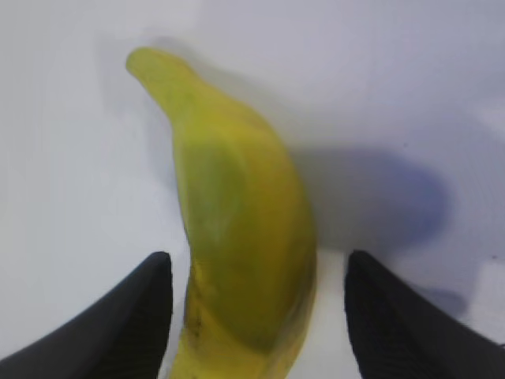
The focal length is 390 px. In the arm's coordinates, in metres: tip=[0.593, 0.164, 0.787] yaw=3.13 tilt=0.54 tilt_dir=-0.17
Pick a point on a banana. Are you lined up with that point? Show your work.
Banana: pixel (237, 237)
Going straight down, the gripper lands at: (260, 278)
Gap right in the image ≈ 0.004 m
Gap up in the image ≈ 0.022 m
Image right, in the arm's axes = (cos(yaw), sin(yaw)) = (cos(3.13), sin(3.13)) = (-1.000, 0.012)
Image up, in the arm's axes = (-sin(yaw), cos(yaw)) = (-0.012, -1.000)
Move = gap right · image right + gap up · image up = 0.004 · (-1.000, 0.012) + 0.022 · (-0.012, -1.000) = (-0.004, -0.022) m
Target = tip + move = (0.593, 0.164) + (-0.004, -0.022) = (0.589, 0.142) m
Distance to move = √((-0.004)² + (-0.022)²) = 0.022 m
Lined up (within 0.02 m)? 0.022 ≥ 0.02, so no
